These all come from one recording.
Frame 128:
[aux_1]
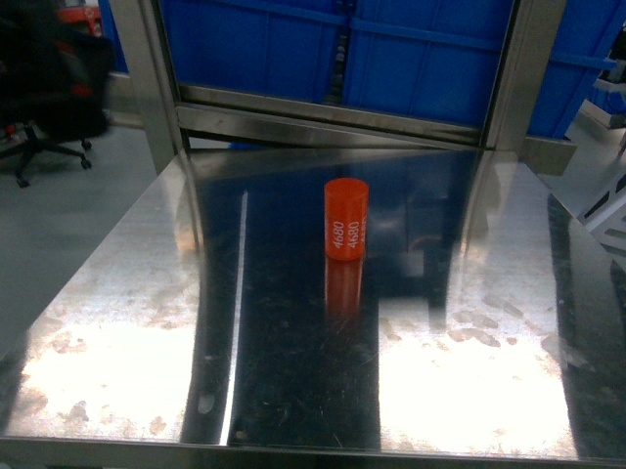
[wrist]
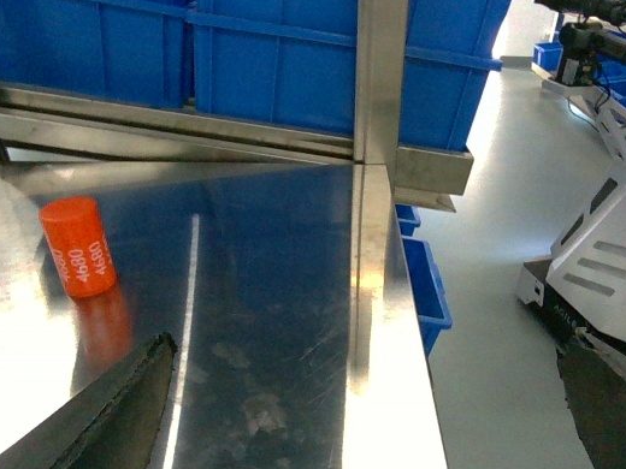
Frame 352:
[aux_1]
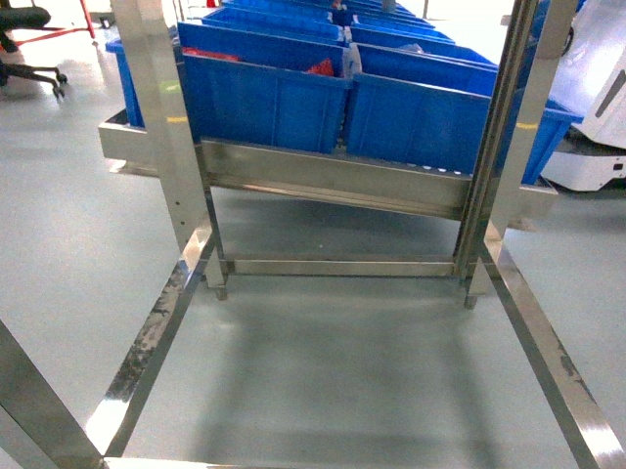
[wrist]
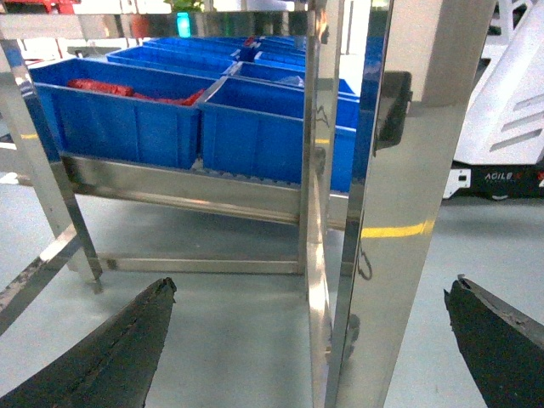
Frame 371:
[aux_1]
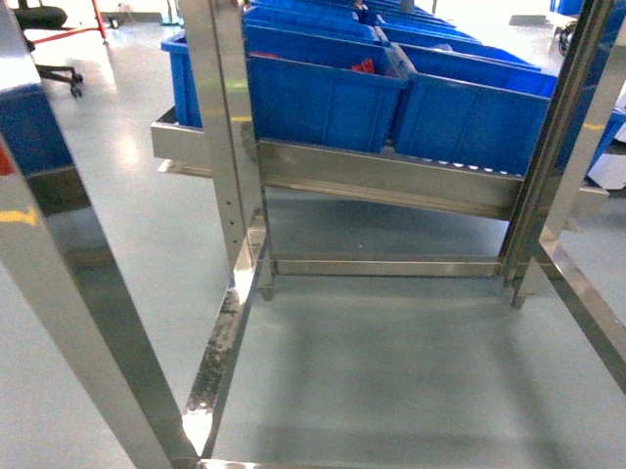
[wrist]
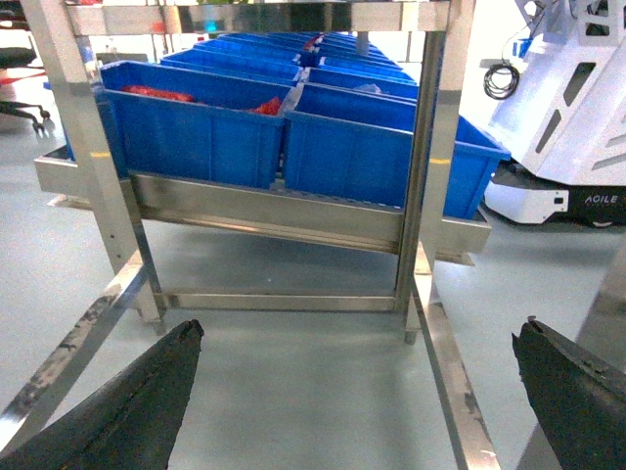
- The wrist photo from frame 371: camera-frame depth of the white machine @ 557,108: 123.1 cm
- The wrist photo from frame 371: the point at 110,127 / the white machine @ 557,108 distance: 126.4 cm
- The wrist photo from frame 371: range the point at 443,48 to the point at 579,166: 94.3 cm
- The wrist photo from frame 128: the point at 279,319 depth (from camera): 42.5 cm
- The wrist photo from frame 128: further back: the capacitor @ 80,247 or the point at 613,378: The capacitor @ 80,247
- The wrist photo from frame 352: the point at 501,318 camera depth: 7.8 cm
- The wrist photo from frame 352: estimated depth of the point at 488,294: 8.8 cm
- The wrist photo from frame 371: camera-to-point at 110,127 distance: 68.0 cm
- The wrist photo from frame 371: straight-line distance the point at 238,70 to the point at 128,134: 76.4 cm
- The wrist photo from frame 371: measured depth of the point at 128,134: 82.9 cm
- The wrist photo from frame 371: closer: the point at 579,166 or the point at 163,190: The point at 163,190
